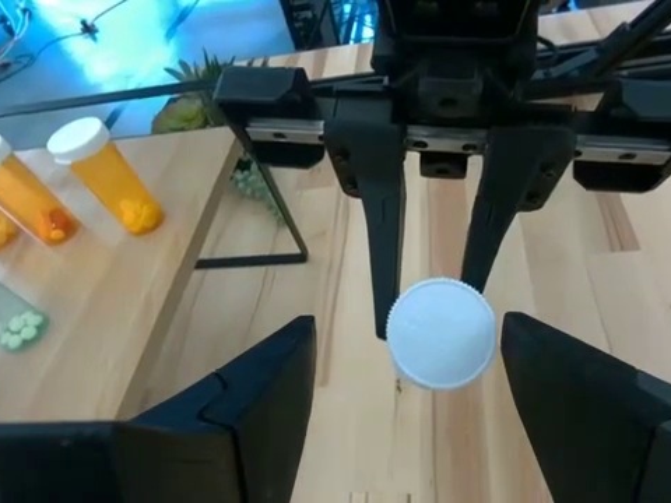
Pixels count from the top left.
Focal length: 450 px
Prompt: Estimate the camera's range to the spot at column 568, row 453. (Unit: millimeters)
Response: The spot at column 568, row 453 sits about 75 mm away.

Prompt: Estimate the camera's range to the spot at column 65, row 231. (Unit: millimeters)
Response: The spot at column 65, row 231 sits about 270 mm away.

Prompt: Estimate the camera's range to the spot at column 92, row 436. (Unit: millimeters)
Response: The spot at column 92, row 436 sits about 37 mm away.

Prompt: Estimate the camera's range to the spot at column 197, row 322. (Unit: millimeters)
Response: The spot at column 197, row 322 sits about 402 mm away.

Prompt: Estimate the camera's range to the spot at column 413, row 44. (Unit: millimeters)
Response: The spot at column 413, row 44 sits about 168 mm away.

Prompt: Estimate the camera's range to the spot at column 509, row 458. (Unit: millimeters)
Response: The spot at column 509, row 458 sits about 272 mm away.

